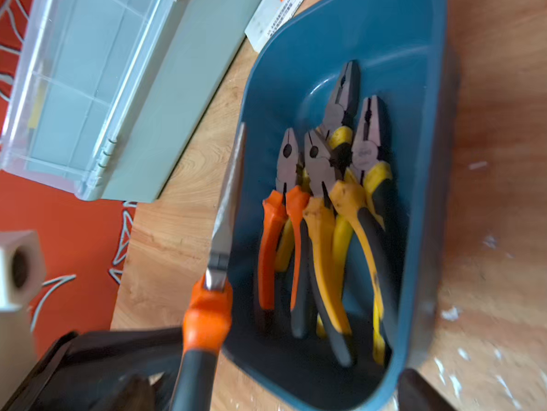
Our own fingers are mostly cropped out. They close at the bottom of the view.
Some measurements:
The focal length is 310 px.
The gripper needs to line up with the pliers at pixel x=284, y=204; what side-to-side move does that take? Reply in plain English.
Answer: To be in line with the pliers at pixel x=284, y=204, the fingertips should slide 0.9 cm right.
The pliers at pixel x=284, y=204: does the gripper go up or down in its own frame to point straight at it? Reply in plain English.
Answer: To aim directly at the pliers at pixel x=284, y=204, the end effector must shift, in its own frame, down.
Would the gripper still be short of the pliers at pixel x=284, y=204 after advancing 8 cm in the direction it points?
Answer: Yes
